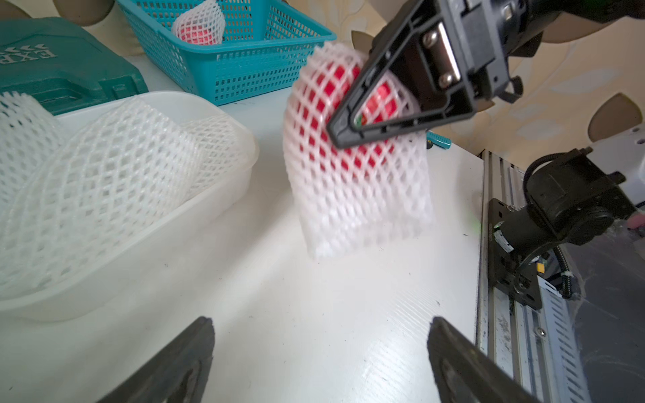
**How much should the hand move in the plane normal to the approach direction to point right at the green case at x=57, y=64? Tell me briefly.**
It's 32.5 centimetres to the left and 10.2 centimetres up.

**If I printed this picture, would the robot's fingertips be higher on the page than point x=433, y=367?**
Yes.

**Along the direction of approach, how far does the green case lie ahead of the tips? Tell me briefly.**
The green case is 25.5 centimetres ahead.

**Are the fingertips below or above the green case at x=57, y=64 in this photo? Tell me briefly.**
In the photo, the fingertips are below the green case at x=57, y=64.

